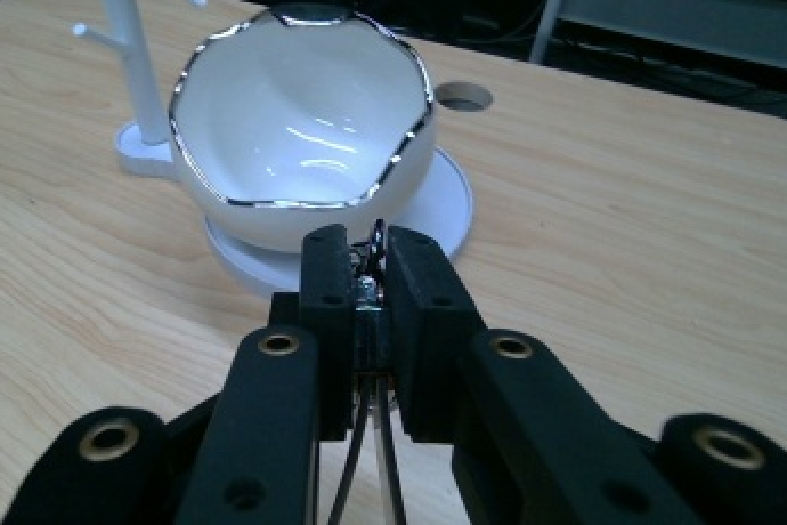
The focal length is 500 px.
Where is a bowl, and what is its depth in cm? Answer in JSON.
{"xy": [299, 108], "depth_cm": 30.9}
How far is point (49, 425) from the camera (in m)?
0.226
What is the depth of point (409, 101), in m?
0.260
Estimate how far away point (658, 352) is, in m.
0.247
